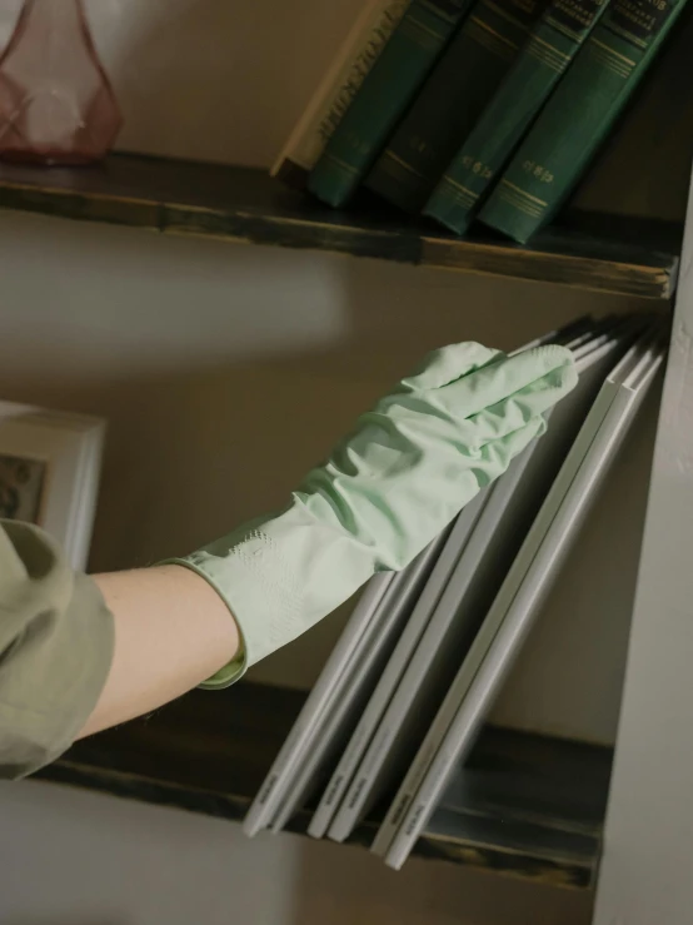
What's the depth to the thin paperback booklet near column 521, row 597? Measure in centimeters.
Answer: Around 82.9 cm
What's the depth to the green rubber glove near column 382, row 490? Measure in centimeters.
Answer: Around 76.7 cm
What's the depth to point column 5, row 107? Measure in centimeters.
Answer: Around 91.7 cm
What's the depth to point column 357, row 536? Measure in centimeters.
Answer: Around 76.2 cm
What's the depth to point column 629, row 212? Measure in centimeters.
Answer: Around 94.2 cm
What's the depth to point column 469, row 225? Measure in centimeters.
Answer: Around 83.6 cm
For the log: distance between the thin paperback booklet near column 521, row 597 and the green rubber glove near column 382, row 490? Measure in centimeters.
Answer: Around 11.5 cm
